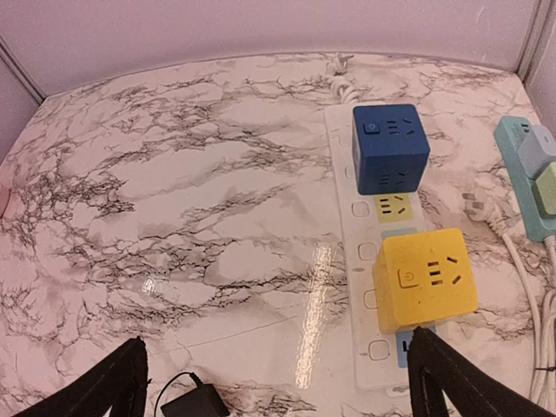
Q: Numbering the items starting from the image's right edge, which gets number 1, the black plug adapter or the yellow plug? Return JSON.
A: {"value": "the yellow plug"}
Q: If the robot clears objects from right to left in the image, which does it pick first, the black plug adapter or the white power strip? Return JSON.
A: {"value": "the white power strip"}
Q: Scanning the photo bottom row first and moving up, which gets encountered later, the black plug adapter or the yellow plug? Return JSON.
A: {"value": "the yellow plug"}
